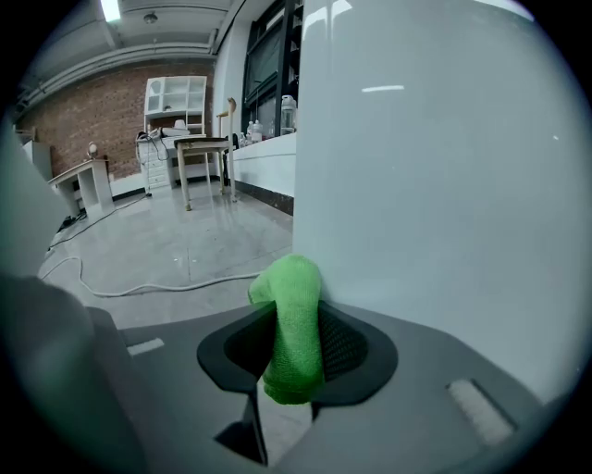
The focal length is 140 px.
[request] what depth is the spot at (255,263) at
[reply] approx. 36.3 centimeters
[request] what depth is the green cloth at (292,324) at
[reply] approx. 8.2 centimeters
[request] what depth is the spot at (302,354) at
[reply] approx. 7.6 centimeters
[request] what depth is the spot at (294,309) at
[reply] approx. 8.6 centimeters
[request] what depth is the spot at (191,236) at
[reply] approx. 46.6 centimeters
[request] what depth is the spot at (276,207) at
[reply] approx. 79.7 centimeters
